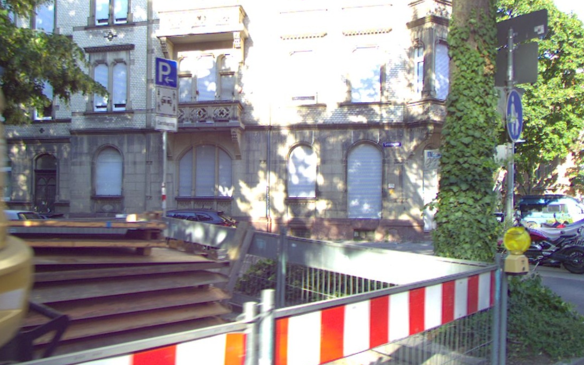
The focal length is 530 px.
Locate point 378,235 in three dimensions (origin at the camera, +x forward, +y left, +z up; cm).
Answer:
(2130, -325, -198)

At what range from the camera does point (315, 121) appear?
2155 cm

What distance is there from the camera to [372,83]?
21.7m

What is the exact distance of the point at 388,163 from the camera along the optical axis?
21333 millimetres

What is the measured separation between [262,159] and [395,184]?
5.23 meters

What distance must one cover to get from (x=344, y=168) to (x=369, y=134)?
1.56 m

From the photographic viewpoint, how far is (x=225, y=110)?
68.8 feet

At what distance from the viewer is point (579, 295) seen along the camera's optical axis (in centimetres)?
952

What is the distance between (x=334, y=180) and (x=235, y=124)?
446cm

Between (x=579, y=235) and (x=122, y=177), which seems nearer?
(x=579, y=235)

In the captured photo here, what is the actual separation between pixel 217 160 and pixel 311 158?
151 inches

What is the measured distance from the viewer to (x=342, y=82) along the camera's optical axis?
21606 millimetres

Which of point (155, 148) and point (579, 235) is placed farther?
point (155, 148)

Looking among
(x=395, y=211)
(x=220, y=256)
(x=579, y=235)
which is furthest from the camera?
(x=395, y=211)

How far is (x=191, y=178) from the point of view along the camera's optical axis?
22.3m

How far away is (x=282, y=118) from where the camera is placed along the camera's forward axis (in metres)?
21.8

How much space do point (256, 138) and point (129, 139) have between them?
18.4ft

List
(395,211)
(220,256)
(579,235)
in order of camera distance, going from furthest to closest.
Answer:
(395,211)
(579,235)
(220,256)

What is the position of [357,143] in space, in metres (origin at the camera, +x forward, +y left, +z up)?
(21.68, -2.53, 1.50)

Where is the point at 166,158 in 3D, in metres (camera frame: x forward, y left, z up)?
(22.20, 5.37, 1.00)

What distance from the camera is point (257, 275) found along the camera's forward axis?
7.55 m

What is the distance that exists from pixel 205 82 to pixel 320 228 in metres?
7.56

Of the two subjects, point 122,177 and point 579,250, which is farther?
point 122,177
